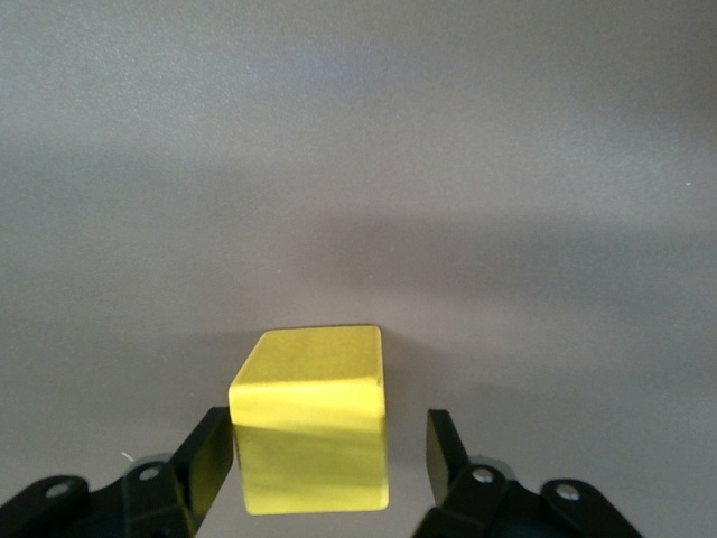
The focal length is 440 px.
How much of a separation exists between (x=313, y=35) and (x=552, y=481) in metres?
0.160

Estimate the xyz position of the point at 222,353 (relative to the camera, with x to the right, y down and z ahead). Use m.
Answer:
(-0.060, 0.036, 0.186)

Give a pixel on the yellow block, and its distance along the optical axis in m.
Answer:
(314, 433), 0.137 m

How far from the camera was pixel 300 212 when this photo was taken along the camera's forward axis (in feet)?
0.561

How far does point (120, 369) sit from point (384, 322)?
0.117m

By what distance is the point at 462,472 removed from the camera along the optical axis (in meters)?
0.114

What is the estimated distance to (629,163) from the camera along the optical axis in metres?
0.165

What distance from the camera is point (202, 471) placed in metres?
0.127

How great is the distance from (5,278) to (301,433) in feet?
0.475

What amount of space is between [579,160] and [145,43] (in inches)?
6.63

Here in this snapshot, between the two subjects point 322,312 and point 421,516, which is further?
point 421,516

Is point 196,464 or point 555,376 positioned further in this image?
point 555,376

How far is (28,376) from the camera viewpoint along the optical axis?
0.189m

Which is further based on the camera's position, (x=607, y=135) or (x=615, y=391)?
(x=615, y=391)

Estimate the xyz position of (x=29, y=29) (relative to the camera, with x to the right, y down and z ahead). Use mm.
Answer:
(-121, -88, 157)

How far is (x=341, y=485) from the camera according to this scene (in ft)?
0.465

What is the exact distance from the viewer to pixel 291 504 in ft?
0.471

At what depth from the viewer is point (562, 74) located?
0.519 feet
